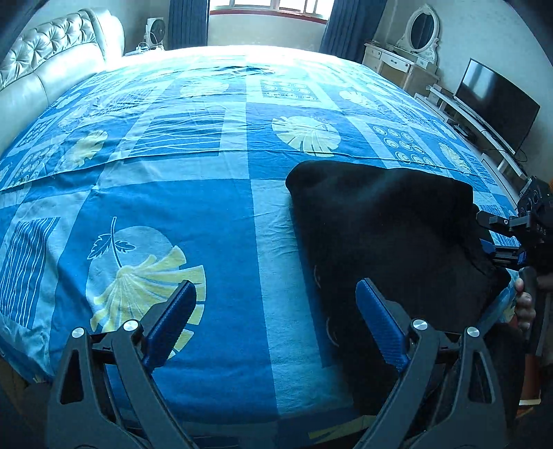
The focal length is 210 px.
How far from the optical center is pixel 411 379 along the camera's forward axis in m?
0.041

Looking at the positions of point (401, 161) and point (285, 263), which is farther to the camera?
point (401, 161)

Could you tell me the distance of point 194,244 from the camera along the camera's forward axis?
179mm

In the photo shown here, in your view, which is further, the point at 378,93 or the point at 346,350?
the point at 378,93

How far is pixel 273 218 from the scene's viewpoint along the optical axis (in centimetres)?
20.8

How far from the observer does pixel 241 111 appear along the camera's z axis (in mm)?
347

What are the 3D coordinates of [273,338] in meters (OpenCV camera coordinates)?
(-0.002, 0.086, 0.140)

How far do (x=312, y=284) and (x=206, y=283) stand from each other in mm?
87

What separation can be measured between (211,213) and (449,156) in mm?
588

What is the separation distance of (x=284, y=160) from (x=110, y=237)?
225mm

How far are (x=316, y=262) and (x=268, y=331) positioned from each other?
0.219 feet

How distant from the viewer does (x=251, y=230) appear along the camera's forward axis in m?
0.196

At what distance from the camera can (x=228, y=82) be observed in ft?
1.496

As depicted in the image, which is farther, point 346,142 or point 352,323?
point 346,142

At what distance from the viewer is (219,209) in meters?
0.206

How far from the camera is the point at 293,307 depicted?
158mm

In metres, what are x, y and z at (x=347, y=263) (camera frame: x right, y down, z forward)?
(0.053, 0.030, 0.151)

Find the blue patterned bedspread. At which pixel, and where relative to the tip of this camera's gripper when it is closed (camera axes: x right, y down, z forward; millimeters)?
(172, 193), offset (-112, -67, 80)

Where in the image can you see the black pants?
(386, 235)
